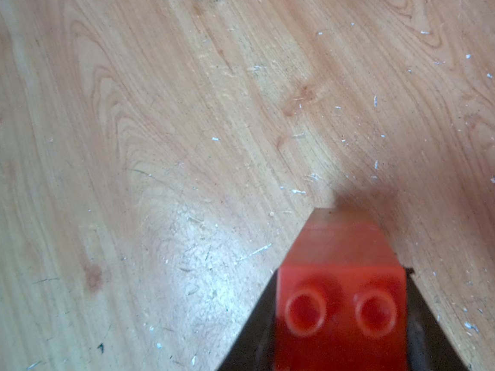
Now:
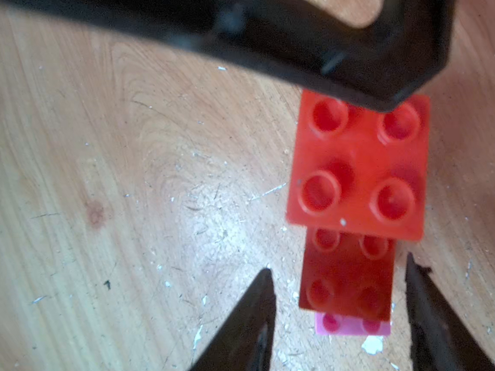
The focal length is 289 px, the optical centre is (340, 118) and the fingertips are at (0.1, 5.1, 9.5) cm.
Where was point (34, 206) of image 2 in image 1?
[36, 272]
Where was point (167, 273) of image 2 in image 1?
[159, 334]
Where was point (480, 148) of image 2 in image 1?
[443, 207]
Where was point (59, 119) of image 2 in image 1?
[66, 188]
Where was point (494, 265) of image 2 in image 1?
[461, 317]
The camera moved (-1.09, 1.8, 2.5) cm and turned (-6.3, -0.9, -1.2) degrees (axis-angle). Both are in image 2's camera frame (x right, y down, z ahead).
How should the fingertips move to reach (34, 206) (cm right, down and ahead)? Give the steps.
Match in image 1: (36, 272)
Lens distortion: small
Without the rotation = (36, 272) rotated by (6.3, 0.9, 1.2) degrees = (57, 225)
Parallax in x = 57 − 34 = 23 px
Pixels from centre = 57 − 340 = -283 px
Depth = (focal length × move right − pixels from centre × move ahead) / parallax = (289 × (-1.09) − (-283) × 2.5) / 23 = (-315.01 − (-707.5)) / 23 = 392.49 / 23 = 17.1 cm
Right of the camera ≈ -18.1 cm
Down from the camera ≈ 4.9 cm
Offset = (right, down, depth) − fingertips = (-18.1, 4.9, 17.1) − (0.1, 5.1, 9.5) = (-18.2, -0.2, 7.6) cm
Is that point where the fingertips would close? no
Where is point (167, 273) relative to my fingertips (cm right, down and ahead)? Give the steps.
Match in image 1: (159, 334)
Lens distortion: small, but non-square pixels can throw off triangulation
Estimated depth ≈ 16.7 cm
Right of the camera ≈ -10.0 cm
Down from the camera ≈ 8.4 cm
Offset = (right, down, depth) − fingertips = (-10.0, 8.4, 16.7) − (0.1, 5.1, 9.5) = (-10.1, 3.3, 7.2) cm
Is that point where the fingertips would close? no
